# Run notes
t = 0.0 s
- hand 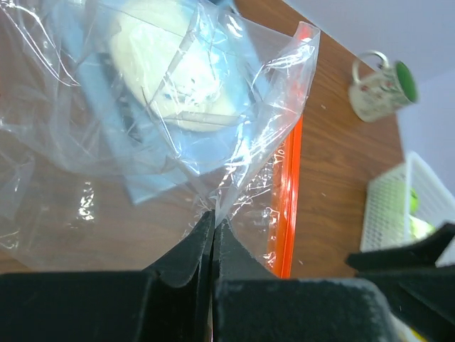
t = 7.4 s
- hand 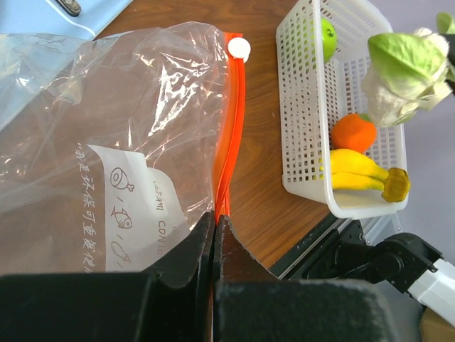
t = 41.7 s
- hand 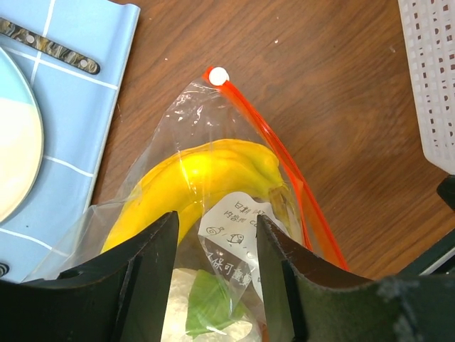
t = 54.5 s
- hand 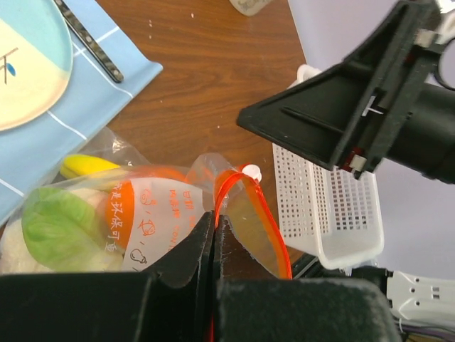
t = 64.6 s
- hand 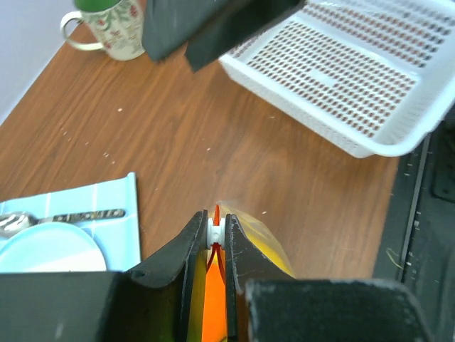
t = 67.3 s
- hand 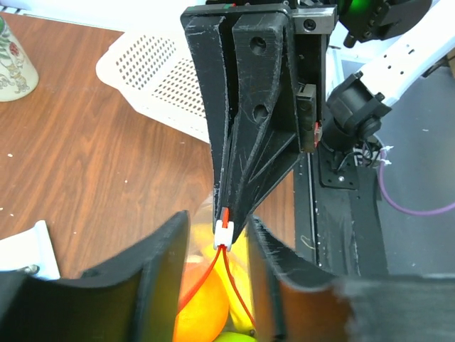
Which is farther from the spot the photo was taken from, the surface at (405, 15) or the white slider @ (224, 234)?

The surface at (405, 15).

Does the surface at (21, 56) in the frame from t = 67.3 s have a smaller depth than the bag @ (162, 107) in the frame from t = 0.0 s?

No.

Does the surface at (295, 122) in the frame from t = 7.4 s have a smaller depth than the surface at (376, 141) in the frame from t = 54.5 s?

No.

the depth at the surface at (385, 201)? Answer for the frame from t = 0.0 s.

~52.6 cm.

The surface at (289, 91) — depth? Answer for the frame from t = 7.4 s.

~41.8 cm.

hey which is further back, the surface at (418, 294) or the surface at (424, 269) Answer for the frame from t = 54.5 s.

The surface at (424, 269).

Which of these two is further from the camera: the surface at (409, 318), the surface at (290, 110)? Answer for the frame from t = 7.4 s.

The surface at (409, 318).

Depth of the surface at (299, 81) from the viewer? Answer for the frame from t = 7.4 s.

~39.3 cm.

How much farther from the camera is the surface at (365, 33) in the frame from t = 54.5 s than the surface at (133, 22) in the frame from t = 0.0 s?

30.9 cm.

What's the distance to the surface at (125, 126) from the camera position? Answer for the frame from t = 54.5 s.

~35.1 cm.

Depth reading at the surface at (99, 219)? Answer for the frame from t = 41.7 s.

~26.4 cm.

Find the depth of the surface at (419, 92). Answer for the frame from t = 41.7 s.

~26.6 cm.

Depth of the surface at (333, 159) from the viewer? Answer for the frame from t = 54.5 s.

~16.7 cm.

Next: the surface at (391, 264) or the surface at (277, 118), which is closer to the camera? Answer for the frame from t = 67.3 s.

The surface at (277, 118).

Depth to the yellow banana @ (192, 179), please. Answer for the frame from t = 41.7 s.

~20.7 cm.

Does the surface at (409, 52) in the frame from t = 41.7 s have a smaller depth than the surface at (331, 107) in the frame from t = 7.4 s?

Yes.

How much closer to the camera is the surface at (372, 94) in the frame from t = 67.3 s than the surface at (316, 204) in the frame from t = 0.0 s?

8.8 cm.

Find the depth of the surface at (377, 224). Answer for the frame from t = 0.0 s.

~51.6 cm.

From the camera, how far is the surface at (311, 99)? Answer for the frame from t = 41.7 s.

~27.5 cm.

